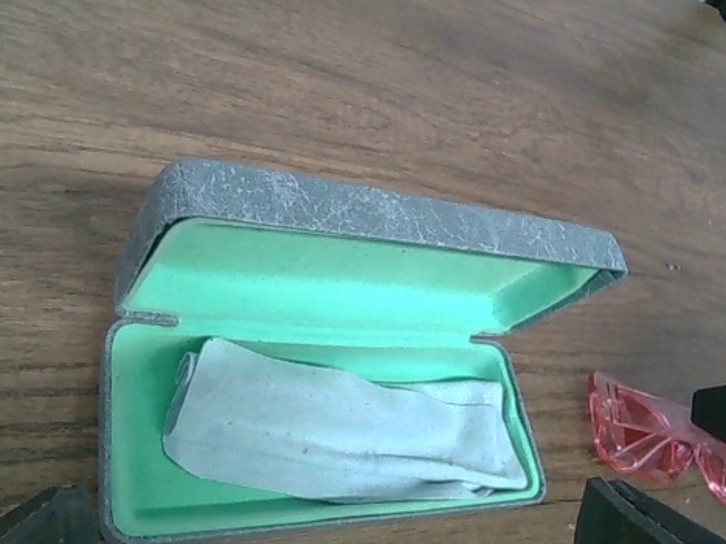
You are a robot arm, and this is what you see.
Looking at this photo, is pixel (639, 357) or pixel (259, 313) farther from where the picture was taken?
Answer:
pixel (639, 357)
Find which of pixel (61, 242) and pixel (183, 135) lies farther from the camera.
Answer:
pixel (183, 135)
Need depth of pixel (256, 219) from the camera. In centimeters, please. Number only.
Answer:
13.9
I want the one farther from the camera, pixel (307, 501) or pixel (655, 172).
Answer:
pixel (655, 172)
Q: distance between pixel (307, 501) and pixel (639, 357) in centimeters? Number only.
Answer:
21.9
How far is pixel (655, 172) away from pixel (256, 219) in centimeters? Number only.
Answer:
39.9
